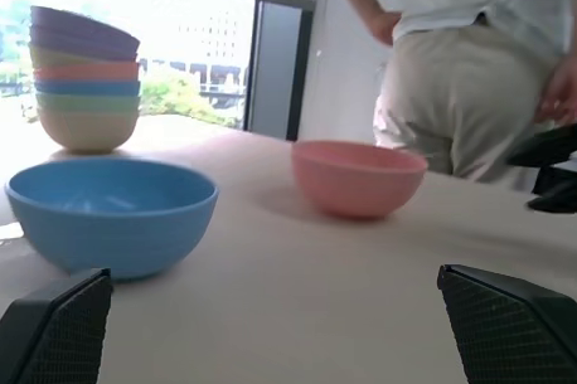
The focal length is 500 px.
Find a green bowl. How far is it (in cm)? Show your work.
Position in the image: (48, 102)
Edges: (38, 101), (138, 105)
Span in the image = sqrt((138 - 38)^2 + (105 - 101)^2) = 100 px
Real span: about 11.9 cm
Depth = focal length * real span / span in the image = 500 * 11.9 / 100 = 59.5 cm
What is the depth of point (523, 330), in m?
0.08
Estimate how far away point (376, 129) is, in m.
1.05
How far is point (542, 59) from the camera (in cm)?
88.4
